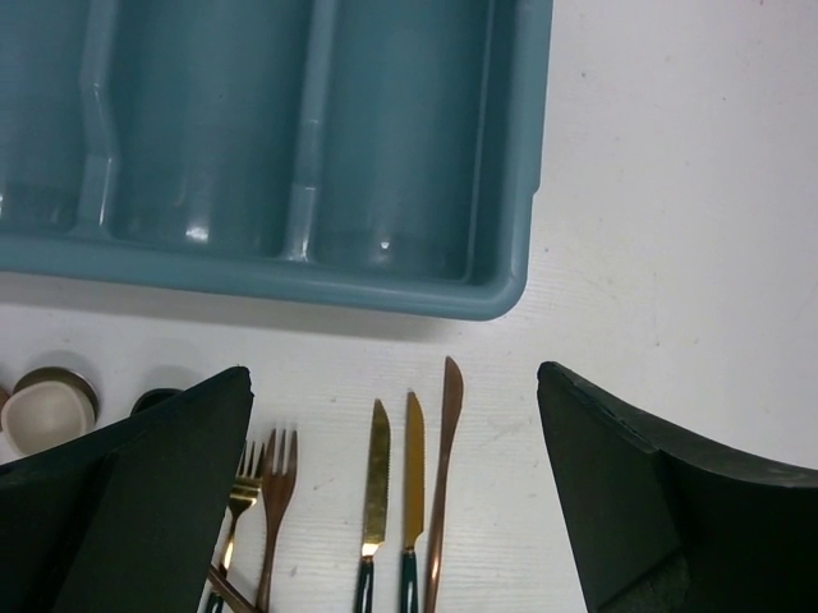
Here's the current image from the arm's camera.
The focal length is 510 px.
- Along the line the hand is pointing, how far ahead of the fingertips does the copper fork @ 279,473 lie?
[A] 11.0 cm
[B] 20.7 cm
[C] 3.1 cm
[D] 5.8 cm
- D
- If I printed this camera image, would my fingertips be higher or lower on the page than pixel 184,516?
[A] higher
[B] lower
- A
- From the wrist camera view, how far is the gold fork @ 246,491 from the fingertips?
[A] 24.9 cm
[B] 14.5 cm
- A
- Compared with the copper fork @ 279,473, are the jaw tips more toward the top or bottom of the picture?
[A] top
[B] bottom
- A
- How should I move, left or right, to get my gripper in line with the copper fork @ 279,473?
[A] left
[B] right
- A
